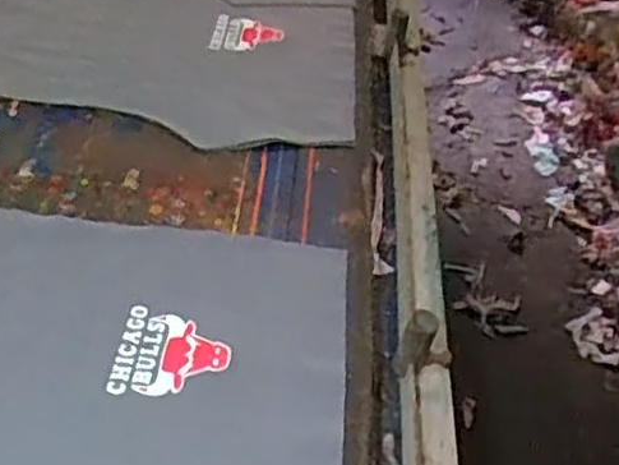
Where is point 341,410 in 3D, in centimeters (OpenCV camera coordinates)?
(2.2, 12.5, 57.4)

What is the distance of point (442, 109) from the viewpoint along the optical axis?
2.415 meters

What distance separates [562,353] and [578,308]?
0.136 meters

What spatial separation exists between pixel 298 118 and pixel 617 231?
141.2cm

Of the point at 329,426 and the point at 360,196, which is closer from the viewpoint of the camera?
the point at 329,426

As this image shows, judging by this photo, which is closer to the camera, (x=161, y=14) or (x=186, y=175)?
(x=186, y=175)

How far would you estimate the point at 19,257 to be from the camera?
666 mm

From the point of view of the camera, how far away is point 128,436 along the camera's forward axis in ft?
1.860

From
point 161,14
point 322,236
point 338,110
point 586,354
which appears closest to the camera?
point 322,236

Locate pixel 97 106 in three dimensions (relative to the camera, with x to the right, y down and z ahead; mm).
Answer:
(-222, -132, 826)

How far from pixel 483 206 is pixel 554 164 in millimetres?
289

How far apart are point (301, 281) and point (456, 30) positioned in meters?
2.218

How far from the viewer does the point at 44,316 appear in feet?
2.073

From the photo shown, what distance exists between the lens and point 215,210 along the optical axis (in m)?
0.725

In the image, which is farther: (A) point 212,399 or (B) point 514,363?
(B) point 514,363

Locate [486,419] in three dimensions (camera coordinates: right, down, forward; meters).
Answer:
(0.352, 0.371, 1.641)

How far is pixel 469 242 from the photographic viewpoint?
78.67 inches

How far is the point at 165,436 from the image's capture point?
0.567 metres

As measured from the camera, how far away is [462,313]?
1845mm

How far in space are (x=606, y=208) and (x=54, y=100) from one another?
1598 mm

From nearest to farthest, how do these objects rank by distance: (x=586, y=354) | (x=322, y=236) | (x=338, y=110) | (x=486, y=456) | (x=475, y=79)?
(x=322, y=236), (x=338, y=110), (x=486, y=456), (x=586, y=354), (x=475, y=79)

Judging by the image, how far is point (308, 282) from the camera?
66.7 centimetres

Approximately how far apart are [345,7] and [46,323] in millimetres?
588
